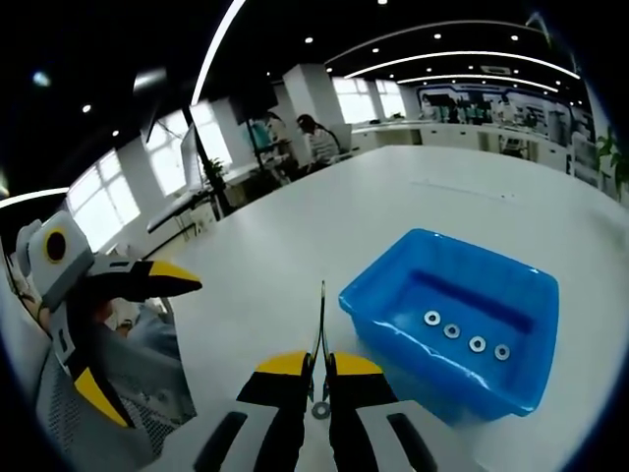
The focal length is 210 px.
The surface at (x=407, y=158) is more remote from the camera than the surface at (x=326, y=295) by 44.3cm.
The surface at (x=187, y=266) has a depth from the camera of 41.6cm.
The surface at (x=458, y=307) lies at roughly 16.3cm from the camera.
